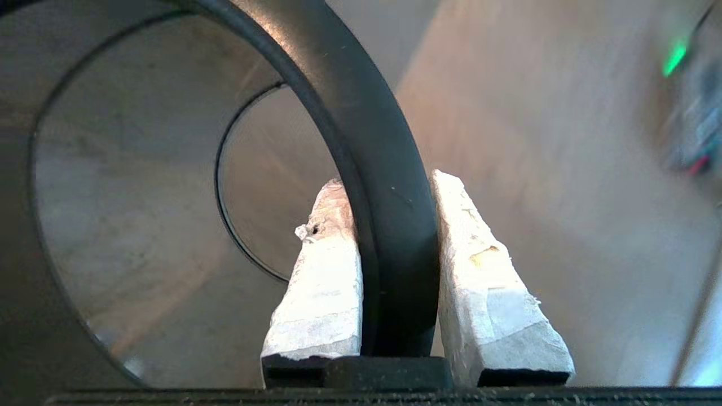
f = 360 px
Question: Estimate the camera's range to pixel (595, 47). In centimetres, please. Tell me briefly.
Answer: Maybe 80.4 centimeters.

Question: Is distance camera to pixel (549, 128) smaller than 40 centimeters? (yes/no)
Answer: No.

Question: Find the distance between pixel (697, 151) and the camera. In centimetres, please. Answer in a sentence.
Answer: I'd estimate 82.1 centimeters.

Question: dist pixel (503, 118) to pixel (585, 375)? In centimetres, please. Answer in a sentence.
Answer: It comes to 56.6 centimeters.

Question: Please tell me the depth of pixel (503, 118) as seen from the camera. In centimetres, please. Answer in a sentence.
Answer: It's roughly 75.5 centimeters from the lens.

Question: What is the depth value of pixel (585, 375)? In centimetres, please. Tell me briefly.
Answer: Estimated at 75.2 centimeters.

Question: Along the viewing direction, how far away is pixel (623, 339)? In centimetres, please. Answer in a sentence.
Answer: The depth is 76.9 centimeters.

Question: What's the spatial distance between pixel (500, 176) and pixel (595, 47)? In centimetres, please. Answer in a sentence.
Answer: They're about 38.4 centimeters apart.

